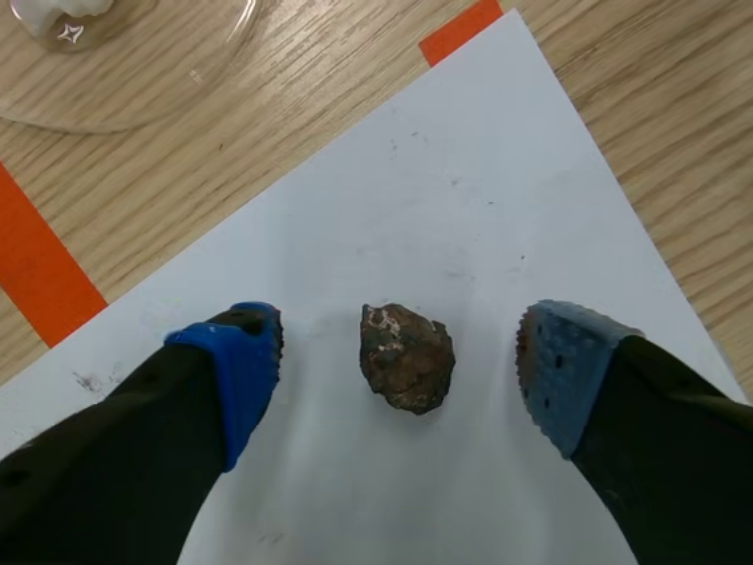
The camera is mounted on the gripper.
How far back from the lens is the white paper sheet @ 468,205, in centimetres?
About 12.1cm.

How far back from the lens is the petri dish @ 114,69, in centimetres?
About 11.9cm.

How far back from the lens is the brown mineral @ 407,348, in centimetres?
About 11.7cm.

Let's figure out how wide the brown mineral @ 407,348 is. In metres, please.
About 0.022m.

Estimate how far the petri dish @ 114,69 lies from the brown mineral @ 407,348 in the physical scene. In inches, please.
About 3.7in.

